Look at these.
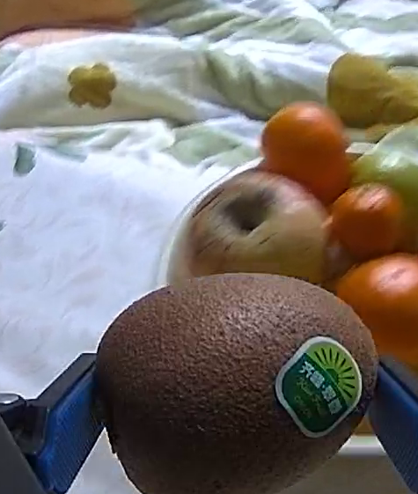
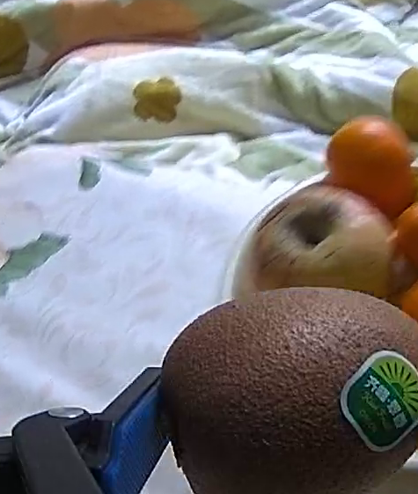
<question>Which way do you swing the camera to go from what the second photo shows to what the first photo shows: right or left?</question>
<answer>right</answer>
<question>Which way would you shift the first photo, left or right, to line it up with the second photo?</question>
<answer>right</answer>
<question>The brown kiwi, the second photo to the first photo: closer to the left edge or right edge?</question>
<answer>left edge</answer>
